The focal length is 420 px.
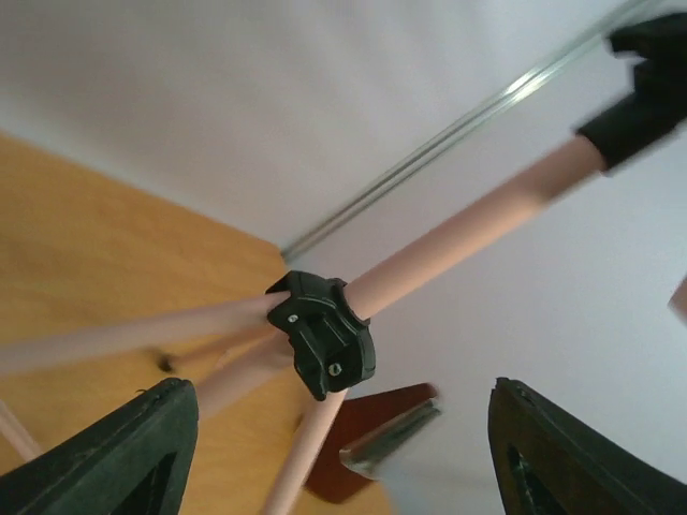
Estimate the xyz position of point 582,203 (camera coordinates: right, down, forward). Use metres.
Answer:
(0.405, -0.086, 0.698)

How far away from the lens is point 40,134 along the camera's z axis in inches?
18.96

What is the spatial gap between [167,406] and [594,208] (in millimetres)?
765

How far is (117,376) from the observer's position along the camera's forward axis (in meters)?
0.403

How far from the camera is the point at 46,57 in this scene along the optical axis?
1.374 ft

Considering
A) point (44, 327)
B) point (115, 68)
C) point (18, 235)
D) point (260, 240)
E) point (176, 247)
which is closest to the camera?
point (44, 327)

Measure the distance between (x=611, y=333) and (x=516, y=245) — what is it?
0.647ft

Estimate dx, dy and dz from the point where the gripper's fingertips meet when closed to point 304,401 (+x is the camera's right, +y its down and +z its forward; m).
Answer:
(-0.056, 0.194, 0.553)

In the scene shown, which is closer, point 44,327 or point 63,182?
point 44,327

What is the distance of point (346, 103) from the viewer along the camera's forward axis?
644mm

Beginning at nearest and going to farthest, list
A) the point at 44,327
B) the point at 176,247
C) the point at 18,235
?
1. the point at 44,327
2. the point at 18,235
3. the point at 176,247

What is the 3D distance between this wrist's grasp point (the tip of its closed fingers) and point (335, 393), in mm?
105

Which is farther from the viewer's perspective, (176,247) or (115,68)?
(176,247)

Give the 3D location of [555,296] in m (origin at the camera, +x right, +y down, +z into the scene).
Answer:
(0.353, 0.069, 0.685)

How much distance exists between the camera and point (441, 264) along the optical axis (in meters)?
0.185

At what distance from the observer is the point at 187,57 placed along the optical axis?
1.574 ft

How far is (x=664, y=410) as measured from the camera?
59.1 cm

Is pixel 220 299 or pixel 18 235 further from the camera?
pixel 220 299

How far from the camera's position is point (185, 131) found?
56.4 centimetres

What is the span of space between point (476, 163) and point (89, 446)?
81.4cm

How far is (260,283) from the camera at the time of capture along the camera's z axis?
0.748 m

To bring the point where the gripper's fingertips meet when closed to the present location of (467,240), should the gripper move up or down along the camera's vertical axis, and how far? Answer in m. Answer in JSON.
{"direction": "up", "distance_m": 0.040}

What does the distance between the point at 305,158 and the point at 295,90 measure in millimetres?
145

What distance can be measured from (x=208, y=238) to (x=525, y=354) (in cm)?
55.3

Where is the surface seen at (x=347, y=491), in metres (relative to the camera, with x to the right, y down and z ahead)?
(0.009, 0.314, 0.551)

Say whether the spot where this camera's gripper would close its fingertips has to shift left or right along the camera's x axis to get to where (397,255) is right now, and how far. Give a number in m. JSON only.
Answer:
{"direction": "right", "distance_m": 0.025}

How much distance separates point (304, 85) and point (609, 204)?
1.711 feet
